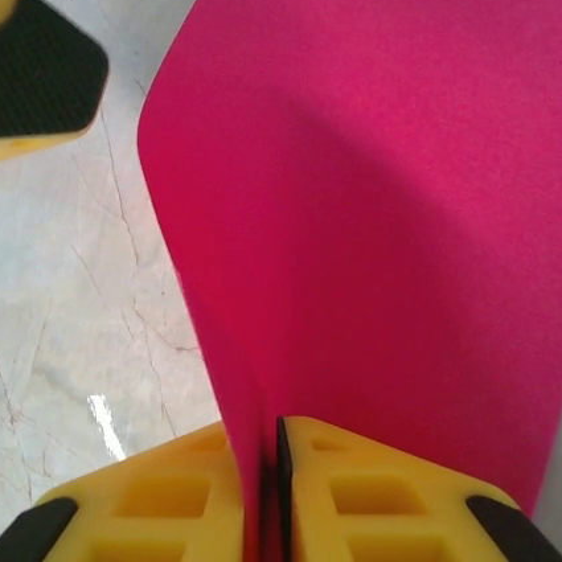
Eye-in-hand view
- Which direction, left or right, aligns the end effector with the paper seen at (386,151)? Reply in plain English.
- Relative to the gripper, the paper seen at (386,151) is on the right.
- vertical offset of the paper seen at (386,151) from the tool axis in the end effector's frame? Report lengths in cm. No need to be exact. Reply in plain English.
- The up/down move of the end effector in its own frame that lines it up with the paper seen at (386,151) is 4 cm up.
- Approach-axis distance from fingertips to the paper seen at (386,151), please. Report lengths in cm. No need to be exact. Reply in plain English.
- Along the tool axis, the paper seen at (386,151) sits beyond the tool tip by 3 cm.
